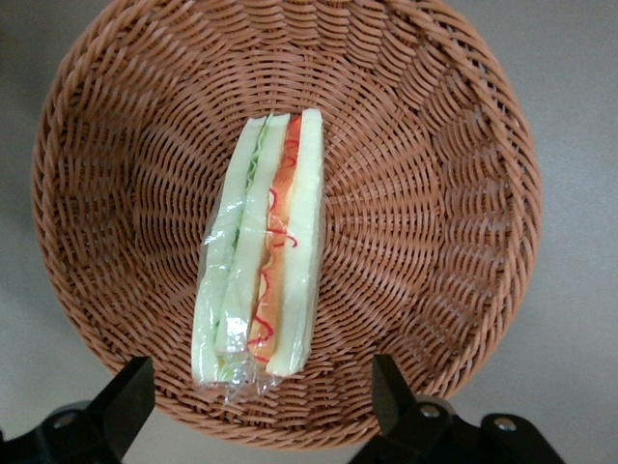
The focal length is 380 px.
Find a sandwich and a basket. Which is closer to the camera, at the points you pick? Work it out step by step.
Sandwich: at (263, 280), depth: about 16.9 cm
Basket: at (435, 193), depth: about 23.9 cm
Comparison: 16.9 < 23.9
Answer: sandwich
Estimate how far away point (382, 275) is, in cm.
25.2
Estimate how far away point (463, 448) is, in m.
0.10
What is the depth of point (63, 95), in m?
0.20
